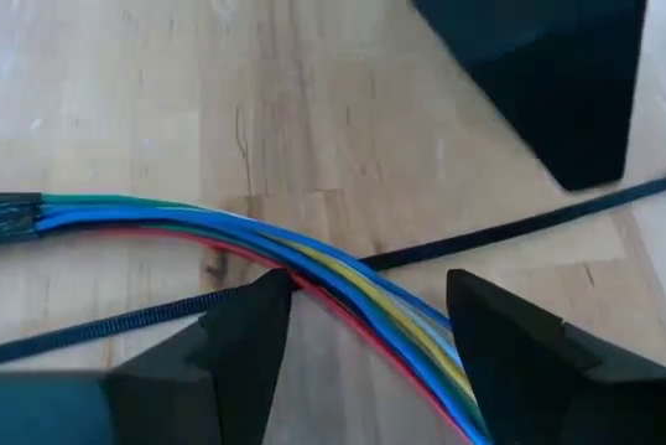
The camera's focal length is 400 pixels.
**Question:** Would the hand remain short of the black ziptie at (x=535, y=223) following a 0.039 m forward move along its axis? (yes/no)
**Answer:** no

